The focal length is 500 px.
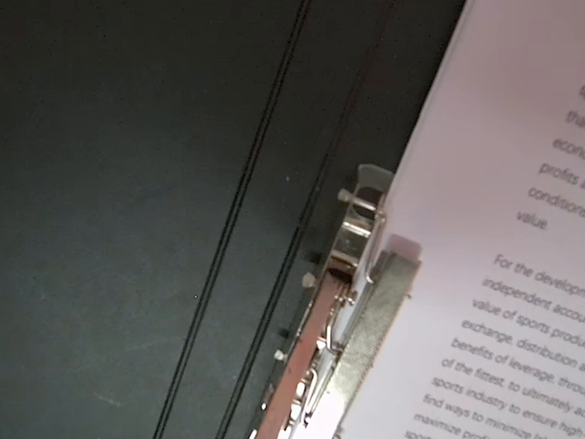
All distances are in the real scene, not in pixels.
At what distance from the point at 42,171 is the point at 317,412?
0.361 ft

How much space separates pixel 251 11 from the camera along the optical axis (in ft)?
0.436

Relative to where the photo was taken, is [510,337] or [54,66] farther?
[510,337]

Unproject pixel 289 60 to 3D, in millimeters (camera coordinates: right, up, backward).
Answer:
(-2, 39, -137)

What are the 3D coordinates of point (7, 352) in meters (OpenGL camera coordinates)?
(-0.096, -0.041, -0.156)

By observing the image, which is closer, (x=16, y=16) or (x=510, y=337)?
(x=16, y=16)

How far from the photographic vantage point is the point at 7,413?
16.2 cm

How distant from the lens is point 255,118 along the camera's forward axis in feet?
0.457

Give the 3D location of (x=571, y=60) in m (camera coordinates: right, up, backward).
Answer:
(0.069, 0.037, -0.137)

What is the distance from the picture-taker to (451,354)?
0.157m

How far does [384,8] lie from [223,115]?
4.8 centimetres

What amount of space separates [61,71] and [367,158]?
8.8cm

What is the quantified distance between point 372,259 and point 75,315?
94 millimetres

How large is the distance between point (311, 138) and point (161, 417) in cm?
9.9

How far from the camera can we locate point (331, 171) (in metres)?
0.143

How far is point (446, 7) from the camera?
5.28 inches

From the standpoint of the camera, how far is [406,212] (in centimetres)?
14.7

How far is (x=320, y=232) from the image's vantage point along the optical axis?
0.148 m

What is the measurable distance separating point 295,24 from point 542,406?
131 millimetres

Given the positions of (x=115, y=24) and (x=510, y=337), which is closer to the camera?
(x=115, y=24)

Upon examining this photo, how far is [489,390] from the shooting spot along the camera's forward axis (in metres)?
0.160
